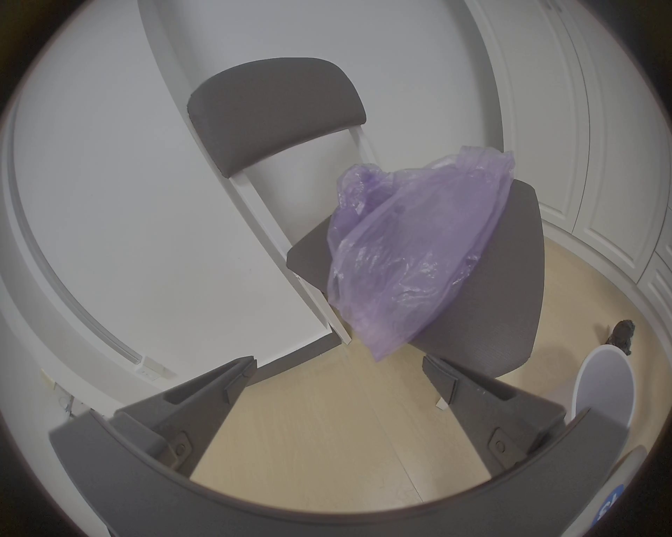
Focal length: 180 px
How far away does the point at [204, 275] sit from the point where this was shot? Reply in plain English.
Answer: About 35.4 cm.
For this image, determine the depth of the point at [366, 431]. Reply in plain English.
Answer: 39.6 cm or so.
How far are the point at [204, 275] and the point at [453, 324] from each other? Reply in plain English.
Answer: It's about 45.3 cm.
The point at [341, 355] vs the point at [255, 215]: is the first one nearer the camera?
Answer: nope
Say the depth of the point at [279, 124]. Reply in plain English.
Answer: I'd estimate 26.5 cm.
